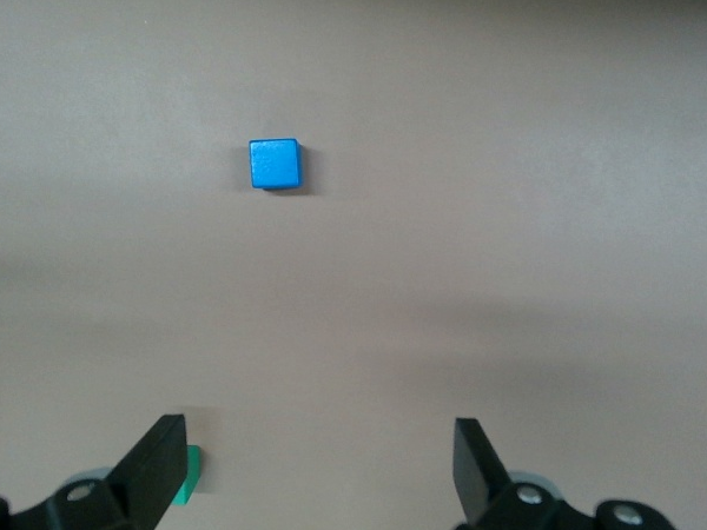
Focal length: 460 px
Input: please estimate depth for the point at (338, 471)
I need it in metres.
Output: Approximately 0.593 metres.
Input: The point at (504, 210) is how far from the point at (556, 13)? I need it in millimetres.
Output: About 227 millimetres.
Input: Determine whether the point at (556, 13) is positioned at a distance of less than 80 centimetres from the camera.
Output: yes
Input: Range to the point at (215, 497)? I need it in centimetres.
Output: Maybe 59.4 centimetres.
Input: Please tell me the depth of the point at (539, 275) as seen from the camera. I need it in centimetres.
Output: It's roughly 55.6 centimetres from the lens.
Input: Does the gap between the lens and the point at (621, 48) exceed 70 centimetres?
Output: no
